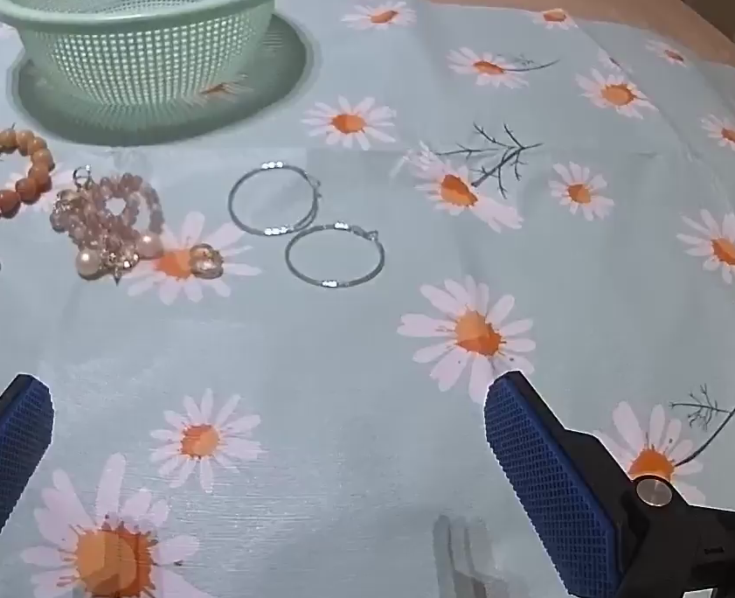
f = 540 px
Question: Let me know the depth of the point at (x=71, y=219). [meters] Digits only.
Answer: 0.230

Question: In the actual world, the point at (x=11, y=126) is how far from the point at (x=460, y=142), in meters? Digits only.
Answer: 0.271

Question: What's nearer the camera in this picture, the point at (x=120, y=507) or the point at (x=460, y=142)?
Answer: point at (x=120, y=507)

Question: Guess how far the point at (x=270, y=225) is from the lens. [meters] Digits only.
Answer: 0.245

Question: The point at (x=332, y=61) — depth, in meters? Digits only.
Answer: 0.340

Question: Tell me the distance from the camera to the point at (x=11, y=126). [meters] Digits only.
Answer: 0.260

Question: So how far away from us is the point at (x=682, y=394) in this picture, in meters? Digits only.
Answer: 0.209

